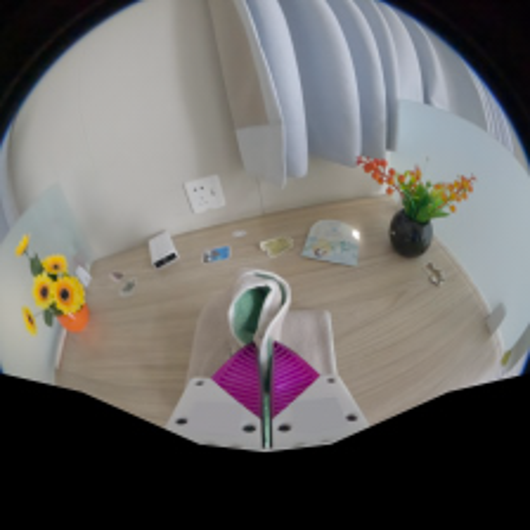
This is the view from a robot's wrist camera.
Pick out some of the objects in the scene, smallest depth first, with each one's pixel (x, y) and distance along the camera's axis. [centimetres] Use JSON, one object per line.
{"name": "orange flower bouquet", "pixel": [422, 202], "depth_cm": 29.5}
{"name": "black vase", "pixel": [410, 237], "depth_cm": 33.1}
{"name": "light blue mouse pad", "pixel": [337, 242], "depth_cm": 42.3}
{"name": "blue card", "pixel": [216, 254], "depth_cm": 45.4}
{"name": "white electronic device", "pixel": [162, 249], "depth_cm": 45.6}
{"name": "white wall socket", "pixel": [207, 192], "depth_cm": 47.6}

